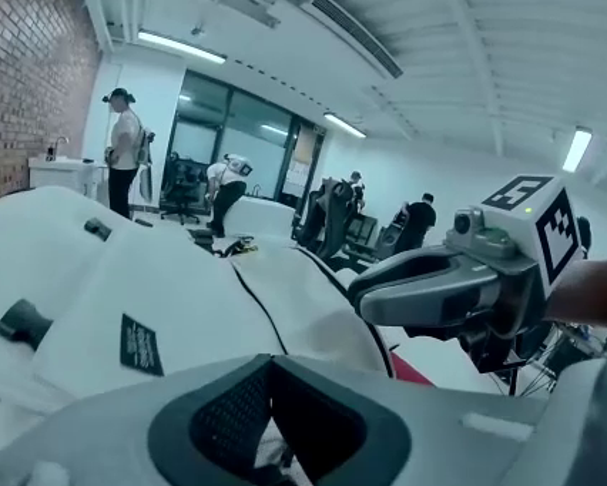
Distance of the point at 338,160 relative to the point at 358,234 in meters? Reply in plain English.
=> About 1.99 m, straight-line.
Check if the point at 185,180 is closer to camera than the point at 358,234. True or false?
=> true
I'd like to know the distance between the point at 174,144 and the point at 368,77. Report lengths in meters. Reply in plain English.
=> That's roughly 3.30 m.
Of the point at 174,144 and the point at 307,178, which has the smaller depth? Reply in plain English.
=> The nearer one is the point at 174,144.
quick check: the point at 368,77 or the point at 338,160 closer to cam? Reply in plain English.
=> The nearer one is the point at 368,77.
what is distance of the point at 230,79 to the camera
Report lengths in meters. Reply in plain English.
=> 3.30 m from the camera.
